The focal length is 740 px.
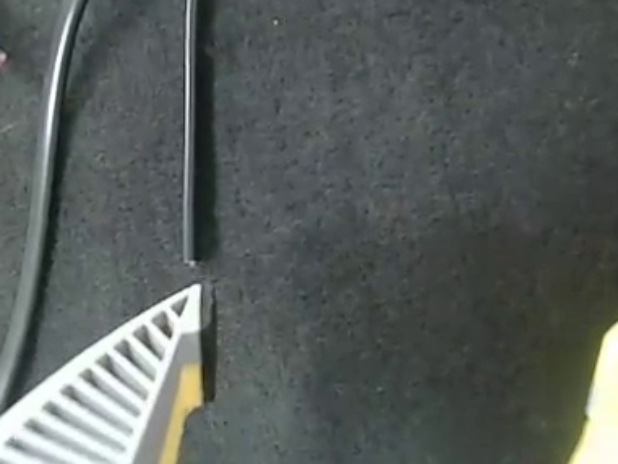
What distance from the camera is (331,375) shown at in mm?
142

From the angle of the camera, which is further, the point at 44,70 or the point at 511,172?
the point at 44,70

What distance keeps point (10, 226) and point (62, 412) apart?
76 millimetres

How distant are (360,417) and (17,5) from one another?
0.376 feet

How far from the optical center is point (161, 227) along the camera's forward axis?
0.150 metres

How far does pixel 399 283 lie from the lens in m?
0.140

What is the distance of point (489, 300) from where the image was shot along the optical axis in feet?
0.447

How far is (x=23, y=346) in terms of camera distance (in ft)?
0.512

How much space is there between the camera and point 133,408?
9.7 centimetres

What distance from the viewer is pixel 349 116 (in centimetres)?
14.2

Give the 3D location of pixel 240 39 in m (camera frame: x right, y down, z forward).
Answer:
(-0.014, -0.039, 0.147)

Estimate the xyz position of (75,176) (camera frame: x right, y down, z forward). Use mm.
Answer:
(-50, -12, 155)

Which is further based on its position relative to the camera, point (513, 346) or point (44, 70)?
point (44, 70)

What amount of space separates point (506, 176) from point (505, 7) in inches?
1.22

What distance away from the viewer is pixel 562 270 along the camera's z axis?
13.4 cm

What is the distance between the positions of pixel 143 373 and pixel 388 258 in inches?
2.15

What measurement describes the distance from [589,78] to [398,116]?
0.033m

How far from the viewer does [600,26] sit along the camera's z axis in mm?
133

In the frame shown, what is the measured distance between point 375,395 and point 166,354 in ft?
0.162

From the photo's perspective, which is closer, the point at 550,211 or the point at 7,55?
the point at 550,211

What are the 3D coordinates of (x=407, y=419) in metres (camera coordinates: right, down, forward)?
(0.018, 0.034, 0.139)
